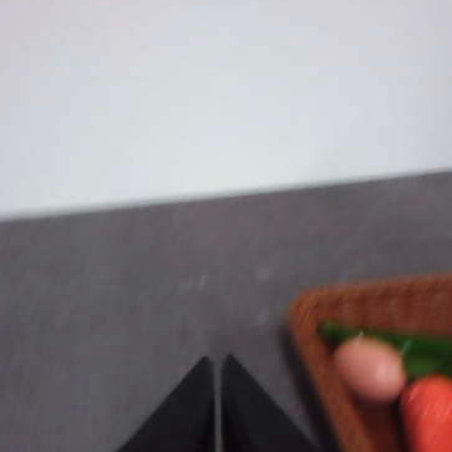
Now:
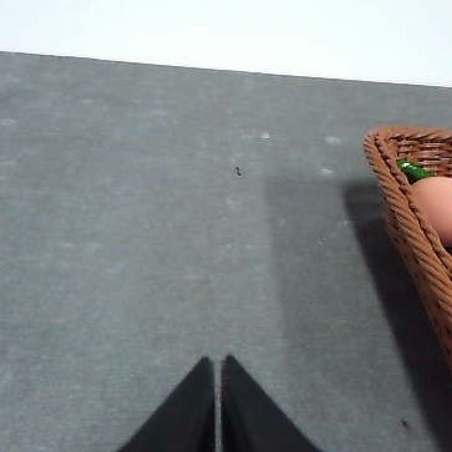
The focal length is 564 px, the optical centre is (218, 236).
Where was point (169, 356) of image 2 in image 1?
out of view
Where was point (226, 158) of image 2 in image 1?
[169, 321]
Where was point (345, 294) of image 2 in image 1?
out of view
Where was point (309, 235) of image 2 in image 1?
hidden
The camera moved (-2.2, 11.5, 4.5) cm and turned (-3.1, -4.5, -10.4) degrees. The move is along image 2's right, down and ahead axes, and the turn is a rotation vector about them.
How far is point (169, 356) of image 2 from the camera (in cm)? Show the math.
Same point in image 1: out of view, so can't triangulate
Estimated depth ≈ 29.0 cm
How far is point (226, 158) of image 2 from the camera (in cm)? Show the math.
Same point in image 1: (169, 321)
Lens distortion: small
With the camera's turn undone = (169, 321) rotated by (3.1, 4.5, 10.4) degrees = (202, 284)
Disparity in y = 284 - 158 = 126 px
Pixels from centre = 284 - 236 = 48 px
Depth = (focal length × move down - pixels from centre × move ahead) / disparity = (564 × 11.5 - 48 × 4.5) / 126 = (6486 - 216) / 126 = 6270 / 126 = 49.8 cm
